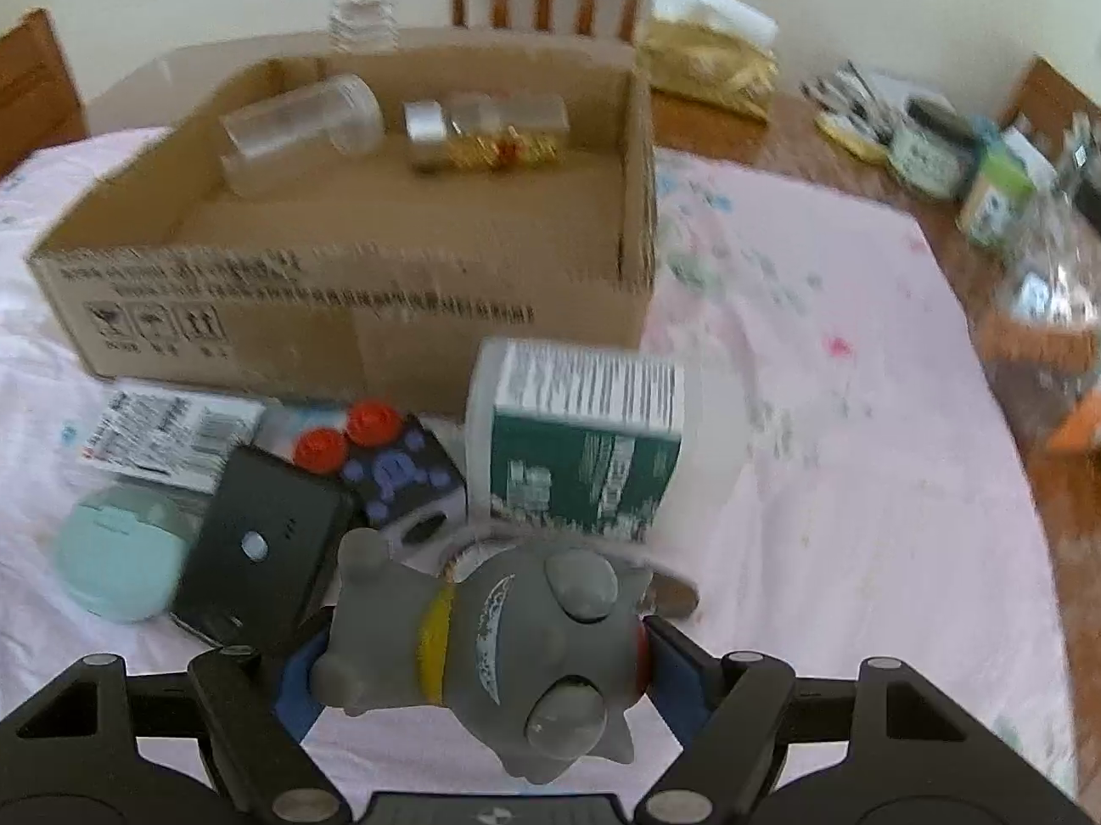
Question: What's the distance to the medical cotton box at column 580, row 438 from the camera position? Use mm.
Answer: 177 millimeters

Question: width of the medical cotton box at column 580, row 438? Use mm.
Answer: 82 millimeters

